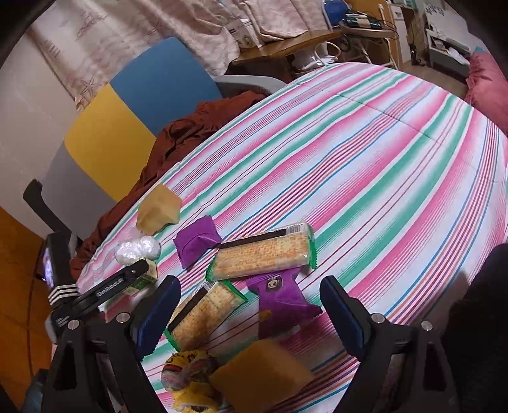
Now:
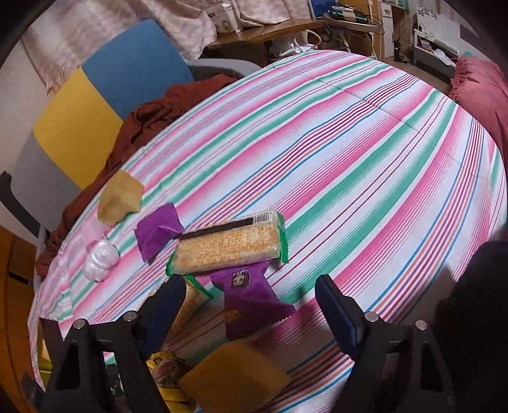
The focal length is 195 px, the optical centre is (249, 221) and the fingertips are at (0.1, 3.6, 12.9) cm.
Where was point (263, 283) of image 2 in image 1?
[294, 287]
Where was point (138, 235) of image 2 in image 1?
[178, 244]
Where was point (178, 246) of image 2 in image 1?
[217, 254]
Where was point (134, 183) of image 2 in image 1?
[172, 196]
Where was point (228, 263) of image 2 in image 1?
[262, 270]
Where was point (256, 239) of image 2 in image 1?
[289, 247]
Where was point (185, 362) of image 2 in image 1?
[217, 359]
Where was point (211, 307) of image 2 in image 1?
[246, 309]
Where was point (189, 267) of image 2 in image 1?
[227, 273]
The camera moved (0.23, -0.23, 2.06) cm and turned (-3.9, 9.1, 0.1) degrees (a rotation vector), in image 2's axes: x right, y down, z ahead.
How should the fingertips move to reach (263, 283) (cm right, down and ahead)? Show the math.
Match in image 1: (294, 287)
Lens distortion: too large to triangulate
Depth ~ 14.1 cm
Right of the camera ~ 1.0 cm
Down from the camera ~ 4.7 cm
Offset = (right, down, depth) - fingertips = (1.0, 4.7, 14.1) - (0.1, 3.6, 12.9) = (0.9, 1.1, 1.2) cm
Between the fingers? maybe
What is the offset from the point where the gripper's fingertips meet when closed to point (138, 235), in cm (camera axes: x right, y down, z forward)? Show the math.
Match in image 1: (178, 244)
Lens distortion: too large to triangulate
Depth ~ 21.0 cm
Right of the camera ~ -13.5 cm
Down from the camera ~ 1.7 cm
Offset = (right, down, depth) - fingertips = (-13.5, 1.7, 21.0) - (0.1, 3.6, 12.9) = (-13.6, -1.9, 8.1) cm
Between the fingers? no
